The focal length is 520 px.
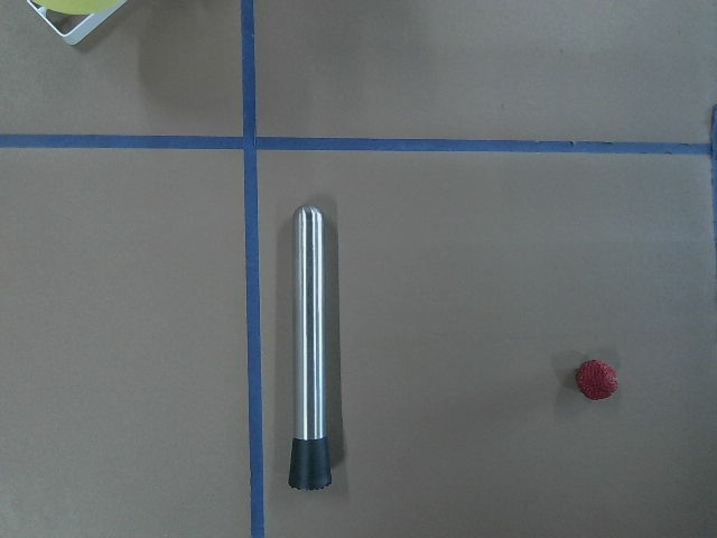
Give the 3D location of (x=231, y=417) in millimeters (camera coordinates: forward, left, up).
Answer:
(395, 97, -110)

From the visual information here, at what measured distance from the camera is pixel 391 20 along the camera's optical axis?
0.419 m

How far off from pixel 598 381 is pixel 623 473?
9.3 cm

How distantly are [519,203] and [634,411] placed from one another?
0.661 ft

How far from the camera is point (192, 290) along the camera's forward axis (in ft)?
1.291

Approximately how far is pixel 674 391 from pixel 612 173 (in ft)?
0.637

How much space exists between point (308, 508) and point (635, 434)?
0.278 m

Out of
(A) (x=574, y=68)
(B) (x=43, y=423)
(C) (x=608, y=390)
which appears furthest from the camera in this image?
(A) (x=574, y=68)

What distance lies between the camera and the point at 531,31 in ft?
1.426

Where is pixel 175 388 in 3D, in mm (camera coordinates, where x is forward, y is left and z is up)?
(390, 137, -87)

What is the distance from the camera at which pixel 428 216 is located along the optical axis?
16.52 inches

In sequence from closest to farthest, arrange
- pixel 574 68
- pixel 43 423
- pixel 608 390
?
1. pixel 43 423
2. pixel 608 390
3. pixel 574 68

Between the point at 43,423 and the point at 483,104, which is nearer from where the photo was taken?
the point at 43,423

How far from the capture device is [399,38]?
0.420 meters

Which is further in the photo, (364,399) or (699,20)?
(699,20)

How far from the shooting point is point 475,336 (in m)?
0.422

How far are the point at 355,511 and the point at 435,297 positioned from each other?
0.178 metres

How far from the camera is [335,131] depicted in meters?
0.411

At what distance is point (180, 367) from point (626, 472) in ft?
1.227

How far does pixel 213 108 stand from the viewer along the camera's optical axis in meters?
0.399

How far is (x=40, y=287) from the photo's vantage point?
37.9cm

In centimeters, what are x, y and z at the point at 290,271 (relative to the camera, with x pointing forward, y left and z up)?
(40.4, 5.3, 0.0)

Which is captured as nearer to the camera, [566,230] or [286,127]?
[286,127]
